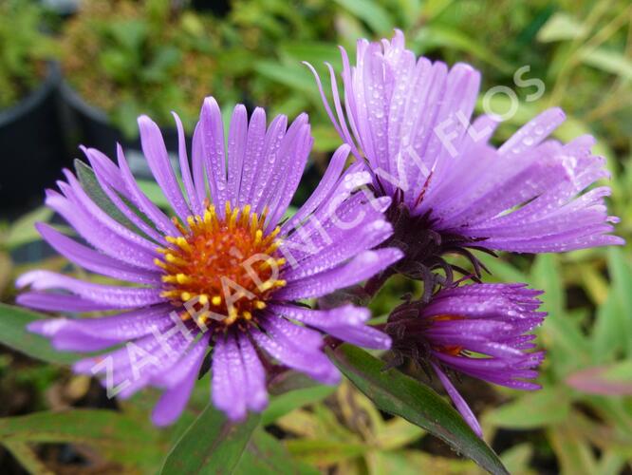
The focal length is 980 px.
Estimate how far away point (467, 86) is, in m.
0.093
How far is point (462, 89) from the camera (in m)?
0.093
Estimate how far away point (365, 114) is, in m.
0.097
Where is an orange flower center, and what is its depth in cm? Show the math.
Location: (222, 265)
Opposite edges: (163, 296), (279, 230)
Apparent span = sqrt((279 - 163)^2 + (296 - 230)^2) = 133 px
Actual span: about 1.5 cm
Depth = focal length * actual span / apparent span = 980 * 1.5 / 133 = 11.1 cm
